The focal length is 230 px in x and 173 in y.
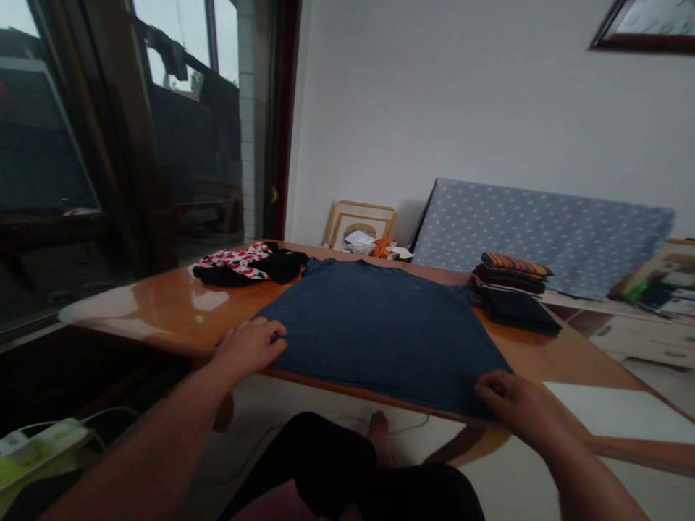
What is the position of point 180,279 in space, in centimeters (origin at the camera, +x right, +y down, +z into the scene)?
(-46.6, 7.1, 63.6)

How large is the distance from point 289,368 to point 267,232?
1.456 metres

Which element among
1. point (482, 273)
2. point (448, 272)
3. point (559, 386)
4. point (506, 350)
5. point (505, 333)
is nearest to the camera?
point (559, 386)

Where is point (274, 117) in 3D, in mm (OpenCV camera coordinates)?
(-400, -1037, 1306)

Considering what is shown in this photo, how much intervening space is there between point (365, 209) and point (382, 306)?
128.4 cm

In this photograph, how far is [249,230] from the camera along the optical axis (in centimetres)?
167.3

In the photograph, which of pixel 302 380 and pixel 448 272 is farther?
pixel 448 272

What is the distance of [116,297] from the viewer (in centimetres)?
54.8

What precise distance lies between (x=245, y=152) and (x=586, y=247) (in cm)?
222.5

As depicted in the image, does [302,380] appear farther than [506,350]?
No

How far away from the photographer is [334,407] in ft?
3.223

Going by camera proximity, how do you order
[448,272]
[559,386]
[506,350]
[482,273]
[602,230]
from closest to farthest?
1. [559,386]
2. [506,350]
3. [482,273]
4. [448,272]
5. [602,230]

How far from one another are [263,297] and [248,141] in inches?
53.19

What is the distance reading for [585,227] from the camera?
1.393 m

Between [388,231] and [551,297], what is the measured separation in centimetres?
125.0

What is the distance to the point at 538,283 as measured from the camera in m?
0.735

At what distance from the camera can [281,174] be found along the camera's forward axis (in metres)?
1.469

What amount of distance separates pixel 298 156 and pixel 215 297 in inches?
55.88

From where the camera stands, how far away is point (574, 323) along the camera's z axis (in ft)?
5.027

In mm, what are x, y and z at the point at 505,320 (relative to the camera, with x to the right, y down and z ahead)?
(432, 220, 631)

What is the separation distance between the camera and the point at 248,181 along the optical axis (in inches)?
59.70

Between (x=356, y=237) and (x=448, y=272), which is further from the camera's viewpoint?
(x=356, y=237)

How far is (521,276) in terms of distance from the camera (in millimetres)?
740
